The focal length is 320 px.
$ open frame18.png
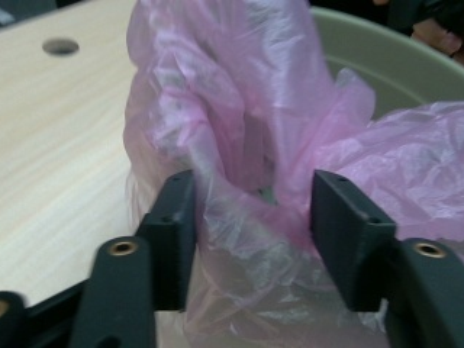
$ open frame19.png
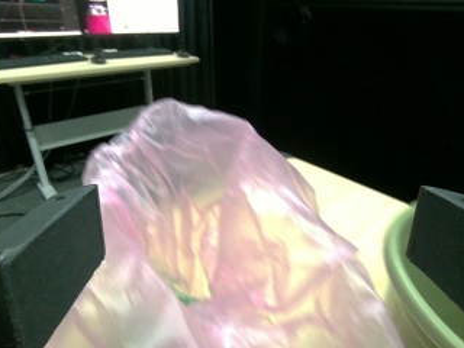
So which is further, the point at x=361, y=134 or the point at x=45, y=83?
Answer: The point at x=45, y=83.
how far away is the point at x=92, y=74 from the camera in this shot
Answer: 150.3 cm.
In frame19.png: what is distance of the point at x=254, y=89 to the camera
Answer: 185.2 cm.
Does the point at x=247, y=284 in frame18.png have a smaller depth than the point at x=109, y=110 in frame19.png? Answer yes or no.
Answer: Yes.
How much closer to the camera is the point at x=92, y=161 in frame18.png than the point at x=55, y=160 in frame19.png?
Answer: 187.5 cm.
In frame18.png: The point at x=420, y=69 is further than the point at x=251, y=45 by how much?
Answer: 9.4 cm.
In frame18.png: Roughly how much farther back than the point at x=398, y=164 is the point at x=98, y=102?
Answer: 28.3 cm.
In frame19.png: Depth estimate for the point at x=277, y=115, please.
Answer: 183.9 cm.
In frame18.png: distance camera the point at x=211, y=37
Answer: 14.1 cm.
